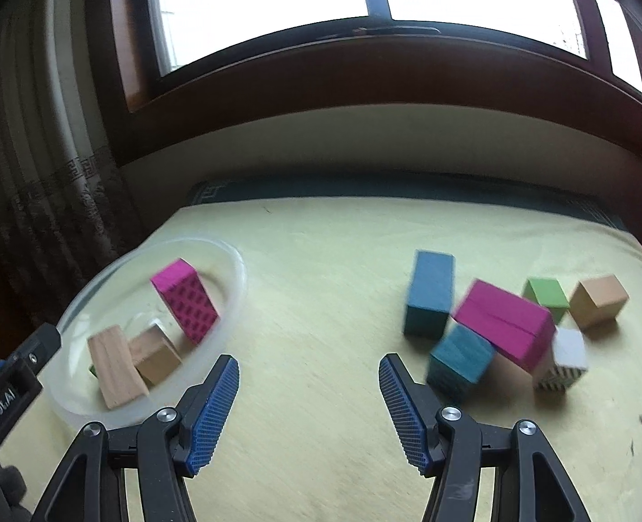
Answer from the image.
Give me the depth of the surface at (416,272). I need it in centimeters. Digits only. 17.9
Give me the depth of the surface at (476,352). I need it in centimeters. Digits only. 12.3
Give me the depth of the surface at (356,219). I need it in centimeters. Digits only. 30.2
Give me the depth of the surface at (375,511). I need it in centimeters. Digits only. 8.6
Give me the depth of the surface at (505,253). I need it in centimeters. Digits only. 22.0
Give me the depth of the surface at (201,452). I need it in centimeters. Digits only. 6.3
